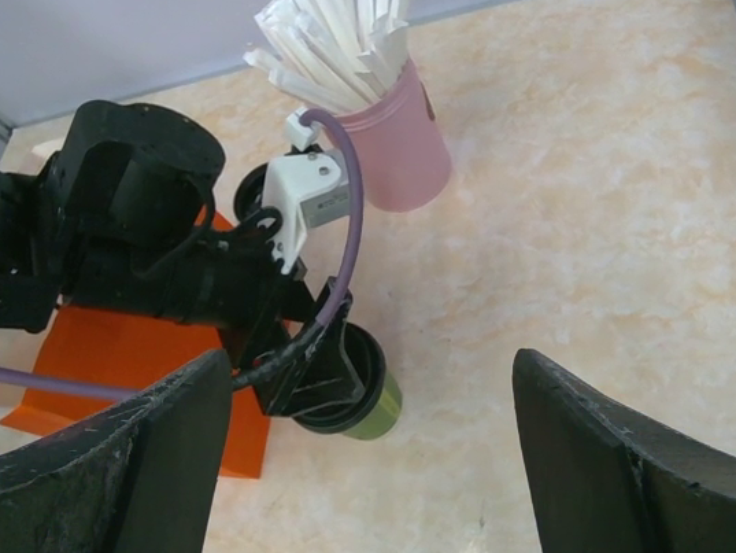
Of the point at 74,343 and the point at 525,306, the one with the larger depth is the point at 525,306.
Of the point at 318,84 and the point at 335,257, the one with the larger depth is the point at 335,257.
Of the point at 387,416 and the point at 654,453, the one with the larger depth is the point at 387,416.
